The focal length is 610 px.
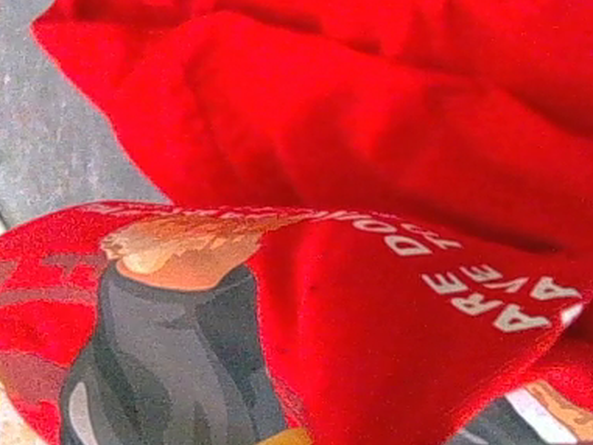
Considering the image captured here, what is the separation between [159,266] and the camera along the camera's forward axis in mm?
141

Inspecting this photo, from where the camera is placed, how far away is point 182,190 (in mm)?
264

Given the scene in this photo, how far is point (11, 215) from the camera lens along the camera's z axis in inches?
20.87

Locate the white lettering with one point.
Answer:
(505, 287)

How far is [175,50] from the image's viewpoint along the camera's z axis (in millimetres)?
232

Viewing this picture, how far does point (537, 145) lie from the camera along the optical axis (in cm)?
16.3

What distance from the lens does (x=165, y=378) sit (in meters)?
0.137

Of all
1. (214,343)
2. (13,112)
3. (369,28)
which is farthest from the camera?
(13,112)

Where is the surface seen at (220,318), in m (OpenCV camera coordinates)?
(-0.016, 0.020, 0.127)

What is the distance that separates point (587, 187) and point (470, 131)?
0.119ft

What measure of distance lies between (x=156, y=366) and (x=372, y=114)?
4.08 inches

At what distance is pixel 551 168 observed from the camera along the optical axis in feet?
0.532

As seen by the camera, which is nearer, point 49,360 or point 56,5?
point 49,360

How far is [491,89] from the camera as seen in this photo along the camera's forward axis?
166 mm

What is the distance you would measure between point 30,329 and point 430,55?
135 millimetres

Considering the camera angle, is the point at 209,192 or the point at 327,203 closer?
the point at 327,203

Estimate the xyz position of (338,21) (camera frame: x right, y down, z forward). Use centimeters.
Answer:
(1.4, -6.4, 19.4)

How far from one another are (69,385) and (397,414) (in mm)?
108
